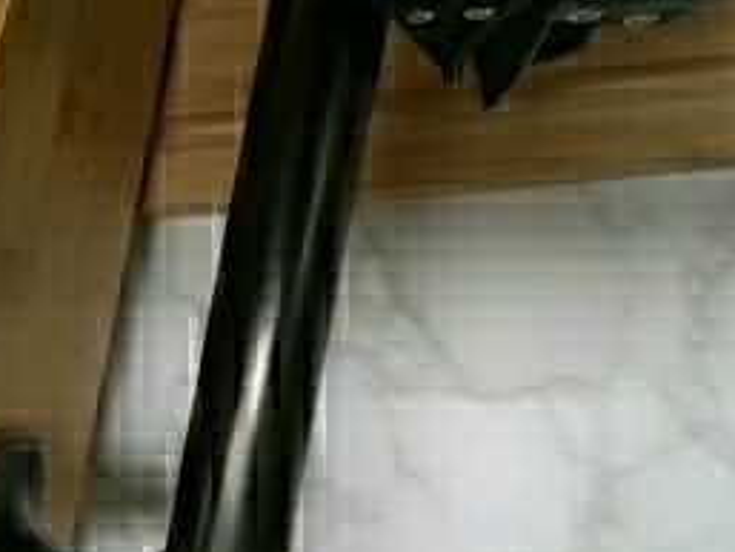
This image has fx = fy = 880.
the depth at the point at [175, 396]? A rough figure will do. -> ~24 centimetres
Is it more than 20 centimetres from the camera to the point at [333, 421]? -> yes
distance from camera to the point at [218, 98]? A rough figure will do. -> ~23 centimetres
